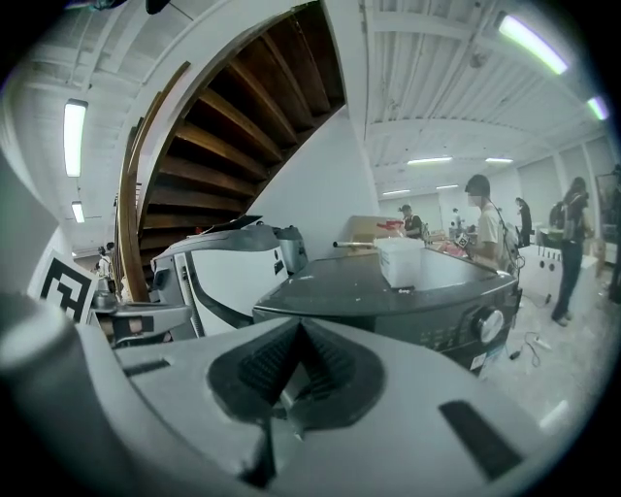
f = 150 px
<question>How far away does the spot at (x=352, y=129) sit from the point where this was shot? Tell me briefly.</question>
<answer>1447 mm or so.</answer>
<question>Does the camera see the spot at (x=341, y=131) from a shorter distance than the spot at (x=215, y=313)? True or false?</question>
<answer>False.</answer>
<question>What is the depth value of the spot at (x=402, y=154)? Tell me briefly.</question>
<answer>Close to 2804 mm.</answer>
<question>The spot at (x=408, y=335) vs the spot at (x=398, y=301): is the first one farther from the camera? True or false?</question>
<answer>False.</answer>
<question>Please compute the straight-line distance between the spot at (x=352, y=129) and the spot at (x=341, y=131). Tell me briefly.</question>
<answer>Somewhere around 153 mm.</answer>
